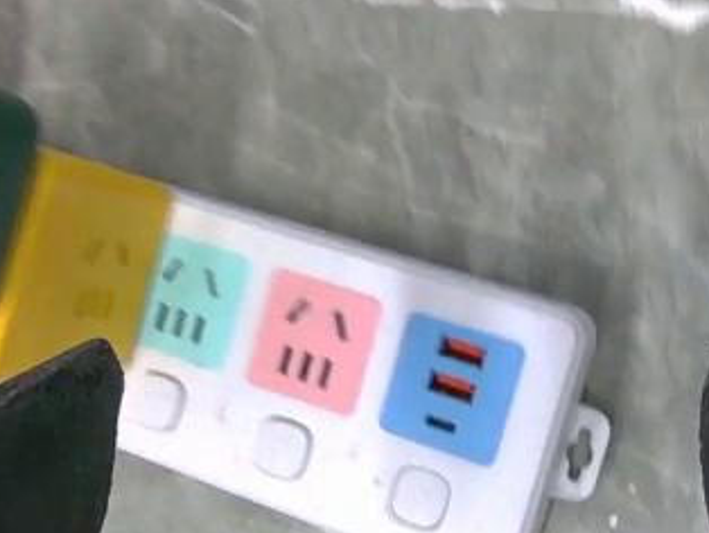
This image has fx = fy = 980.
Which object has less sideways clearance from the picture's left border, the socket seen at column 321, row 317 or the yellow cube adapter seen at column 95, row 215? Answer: the yellow cube adapter
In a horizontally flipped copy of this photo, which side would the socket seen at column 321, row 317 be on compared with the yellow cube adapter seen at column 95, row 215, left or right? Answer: left
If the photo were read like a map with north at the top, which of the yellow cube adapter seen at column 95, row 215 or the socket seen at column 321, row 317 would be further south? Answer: the socket
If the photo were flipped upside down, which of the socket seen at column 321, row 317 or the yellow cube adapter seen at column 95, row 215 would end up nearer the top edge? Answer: the socket
